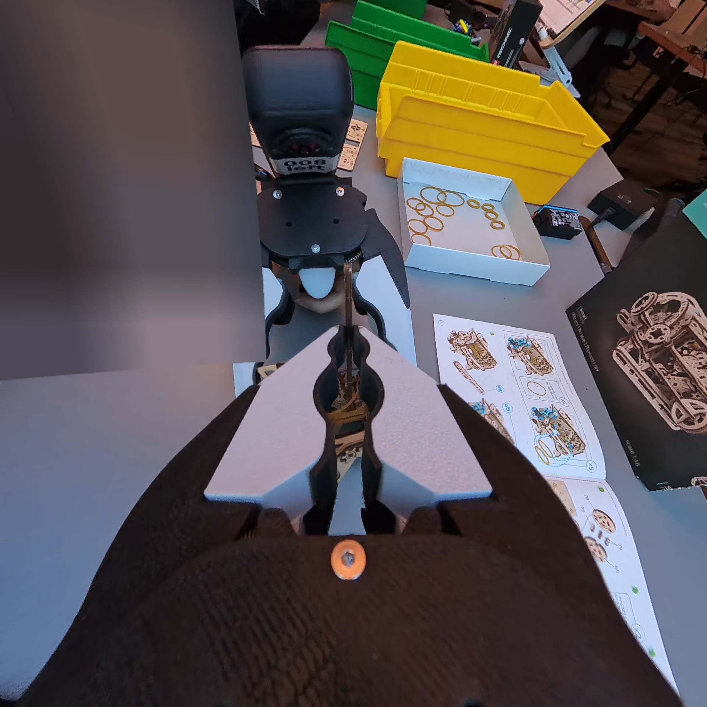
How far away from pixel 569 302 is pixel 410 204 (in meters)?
0.24

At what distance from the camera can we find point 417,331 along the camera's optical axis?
1.000 ft

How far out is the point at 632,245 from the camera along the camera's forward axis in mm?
426

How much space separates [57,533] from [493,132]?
574mm

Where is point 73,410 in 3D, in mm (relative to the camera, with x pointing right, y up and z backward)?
(-203, -41, -215)

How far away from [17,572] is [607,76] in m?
5.02

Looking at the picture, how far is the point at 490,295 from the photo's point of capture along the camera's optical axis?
13.81 inches

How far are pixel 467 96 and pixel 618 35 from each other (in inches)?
163.21

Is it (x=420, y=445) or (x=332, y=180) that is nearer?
(x=420, y=445)

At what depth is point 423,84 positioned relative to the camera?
49.8 cm

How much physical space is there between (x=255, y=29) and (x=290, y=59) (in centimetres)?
86.2

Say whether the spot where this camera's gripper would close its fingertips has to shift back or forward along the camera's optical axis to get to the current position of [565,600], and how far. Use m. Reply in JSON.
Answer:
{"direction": "back", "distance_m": 0.105}

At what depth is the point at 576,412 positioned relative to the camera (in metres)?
0.28

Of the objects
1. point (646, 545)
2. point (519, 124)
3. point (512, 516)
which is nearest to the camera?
point (512, 516)

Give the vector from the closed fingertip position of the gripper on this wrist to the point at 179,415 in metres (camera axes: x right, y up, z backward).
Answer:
(-0.130, -0.060, -0.072)

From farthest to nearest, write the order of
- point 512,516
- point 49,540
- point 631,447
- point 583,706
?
1. point 631,447
2. point 49,540
3. point 512,516
4. point 583,706

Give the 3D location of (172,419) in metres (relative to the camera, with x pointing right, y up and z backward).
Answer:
(-0.136, -0.050, -0.223)

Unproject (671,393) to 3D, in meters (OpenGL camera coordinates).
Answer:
(0.256, -0.032, -0.239)

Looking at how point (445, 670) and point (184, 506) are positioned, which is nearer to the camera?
point (445, 670)

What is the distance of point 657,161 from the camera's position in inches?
110.03

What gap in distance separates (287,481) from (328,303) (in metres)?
0.20

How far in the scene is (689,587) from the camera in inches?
8.67

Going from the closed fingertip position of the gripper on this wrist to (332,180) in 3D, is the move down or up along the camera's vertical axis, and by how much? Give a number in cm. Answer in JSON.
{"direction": "up", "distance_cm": 10.1}

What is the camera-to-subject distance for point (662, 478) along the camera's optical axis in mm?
241

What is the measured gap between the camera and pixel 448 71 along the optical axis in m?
0.48

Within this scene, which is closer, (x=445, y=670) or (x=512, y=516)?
(x=445, y=670)

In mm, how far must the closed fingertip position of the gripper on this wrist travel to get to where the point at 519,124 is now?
414
